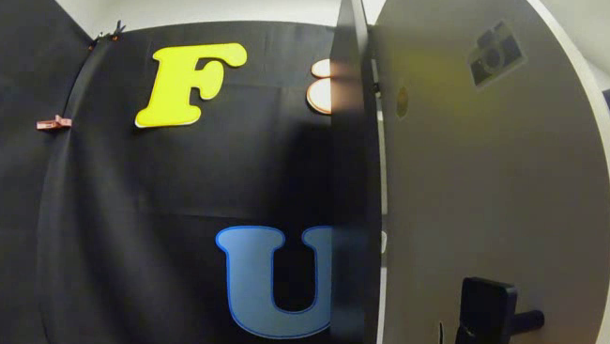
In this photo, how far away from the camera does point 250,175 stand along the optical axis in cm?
70.3

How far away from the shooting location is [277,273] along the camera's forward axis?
638 millimetres

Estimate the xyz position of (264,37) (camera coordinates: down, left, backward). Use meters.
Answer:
(-0.484, 0.121, -0.847)

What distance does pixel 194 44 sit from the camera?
0.798 m

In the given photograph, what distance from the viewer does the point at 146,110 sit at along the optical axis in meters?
0.707

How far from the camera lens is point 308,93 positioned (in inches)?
31.32

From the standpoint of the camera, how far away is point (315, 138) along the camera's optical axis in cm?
75.5

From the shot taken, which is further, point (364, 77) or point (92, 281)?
point (92, 281)

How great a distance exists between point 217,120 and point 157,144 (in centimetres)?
16.5

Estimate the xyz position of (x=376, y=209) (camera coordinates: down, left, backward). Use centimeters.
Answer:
(4.3, -7.7, -31.5)

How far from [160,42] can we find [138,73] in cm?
14.5

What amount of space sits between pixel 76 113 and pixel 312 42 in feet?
2.342

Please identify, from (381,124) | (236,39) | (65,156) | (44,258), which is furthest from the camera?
(236,39)

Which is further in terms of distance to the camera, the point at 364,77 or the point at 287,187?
the point at 287,187

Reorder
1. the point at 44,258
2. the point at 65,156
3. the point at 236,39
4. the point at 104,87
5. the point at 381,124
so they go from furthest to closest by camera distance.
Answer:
the point at 236,39 > the point at 104,87 > the point at 65,156 > the point at 44,258 > the point at 381,124

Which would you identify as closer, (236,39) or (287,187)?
(287,187)

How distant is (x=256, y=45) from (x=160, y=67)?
0.284 metres

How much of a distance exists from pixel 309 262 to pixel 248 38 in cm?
75.5

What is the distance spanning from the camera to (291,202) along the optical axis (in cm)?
69.4

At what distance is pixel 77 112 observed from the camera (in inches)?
25.10

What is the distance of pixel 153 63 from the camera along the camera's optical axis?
0.757 meters

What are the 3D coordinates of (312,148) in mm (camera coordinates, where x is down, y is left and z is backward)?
(-68, -17, -745)

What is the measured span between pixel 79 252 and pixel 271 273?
0.495m
